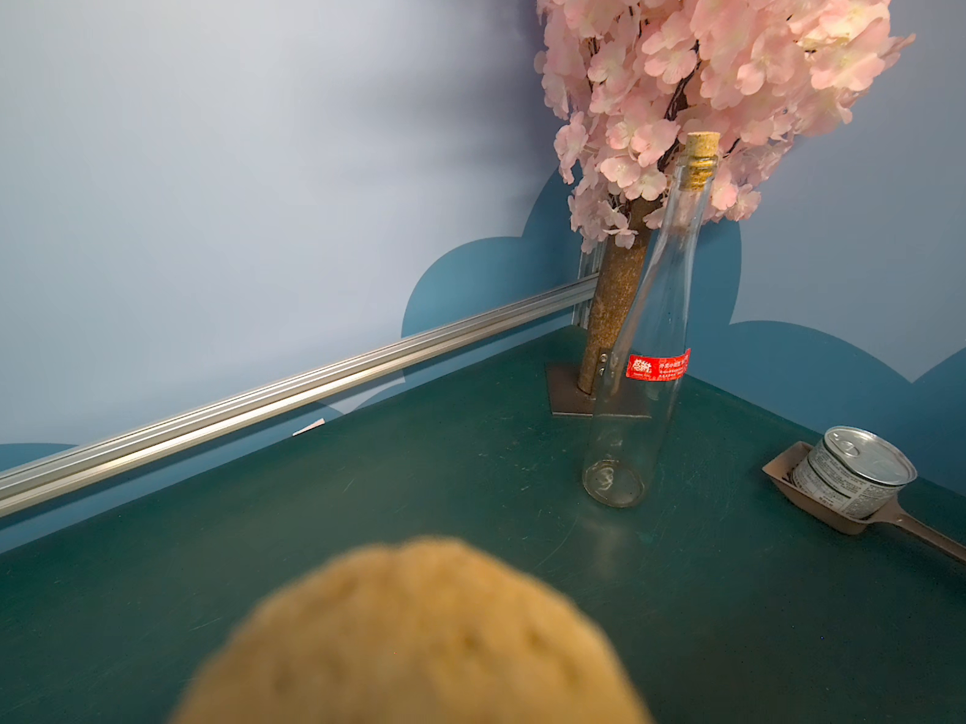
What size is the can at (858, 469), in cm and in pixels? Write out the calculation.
Actual size ≈ 9.5 cm
Edge pixels: (827, 505), (884, 440)
Size in pixels = √((884 - 827)² + (505 - 440)²) = 86 px
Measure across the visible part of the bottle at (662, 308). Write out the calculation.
Actual size ≈ 33.8 cm
Edge pixels: (603, 502), (716, 133)
Size in pixels = √((716 - 603)² + (502 - 133)²) = 386 px
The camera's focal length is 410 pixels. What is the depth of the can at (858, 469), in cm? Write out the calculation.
Depth = focal length · actual size / size in pixels = 410 · 9.5 / 86 = 45.3 cm
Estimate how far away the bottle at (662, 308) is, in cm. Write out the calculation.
Depth = focal length · actual size / size in pixels = 410 · 33.8 / 386 = 35.9 cm
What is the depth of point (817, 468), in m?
0.442
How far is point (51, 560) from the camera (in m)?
0.415
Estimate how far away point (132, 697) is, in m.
0.316
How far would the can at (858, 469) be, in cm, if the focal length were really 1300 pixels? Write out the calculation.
Depth = focal length · actual size / size in pixels = 1300 · 9.5 / 86 = 143.6 cm
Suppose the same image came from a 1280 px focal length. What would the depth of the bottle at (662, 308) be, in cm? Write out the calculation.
Depth = focal length · actual size / size in pixels = 1280 · 33.8 / 386 = 112.1 cm
